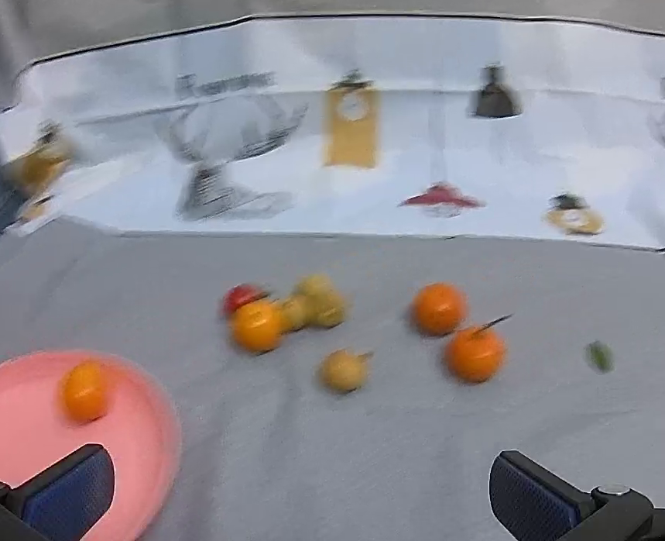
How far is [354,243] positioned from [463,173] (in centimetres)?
17.0

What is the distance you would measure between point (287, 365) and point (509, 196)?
313 millimetres

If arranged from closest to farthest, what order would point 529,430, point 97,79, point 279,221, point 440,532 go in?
point 440,532
point 529,430
point 279,221
point 97,79

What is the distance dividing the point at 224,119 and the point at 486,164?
0.302 metres

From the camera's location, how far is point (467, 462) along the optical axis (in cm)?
33.4

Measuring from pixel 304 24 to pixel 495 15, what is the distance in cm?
22.1

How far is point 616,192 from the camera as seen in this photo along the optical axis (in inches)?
22.81

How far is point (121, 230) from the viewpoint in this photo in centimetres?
57.0

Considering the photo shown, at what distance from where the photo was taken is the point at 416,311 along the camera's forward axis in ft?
1.418

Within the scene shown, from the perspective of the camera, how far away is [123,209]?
0.598 meters

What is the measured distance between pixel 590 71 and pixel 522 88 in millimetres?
91

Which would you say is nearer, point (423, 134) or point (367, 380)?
point (367, 380)

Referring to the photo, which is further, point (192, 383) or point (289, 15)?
point (289, 15)

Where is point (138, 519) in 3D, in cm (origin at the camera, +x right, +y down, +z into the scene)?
(-10.8, 13.8, 29.0)

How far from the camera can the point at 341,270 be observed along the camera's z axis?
504 millimetres

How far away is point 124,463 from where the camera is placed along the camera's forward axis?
33.4 cm

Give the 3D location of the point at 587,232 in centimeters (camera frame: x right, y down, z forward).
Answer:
(25.0, -4.0, 52.9)

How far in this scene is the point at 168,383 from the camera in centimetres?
40.3

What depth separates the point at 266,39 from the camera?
0.621 metres

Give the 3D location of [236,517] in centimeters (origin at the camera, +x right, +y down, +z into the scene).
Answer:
(-5.4, 14.1, 30.8)

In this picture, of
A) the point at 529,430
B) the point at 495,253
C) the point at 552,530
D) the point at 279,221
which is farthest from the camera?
the point at 279,221

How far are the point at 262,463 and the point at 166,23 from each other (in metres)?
0.520

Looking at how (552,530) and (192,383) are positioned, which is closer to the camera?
(552,530)
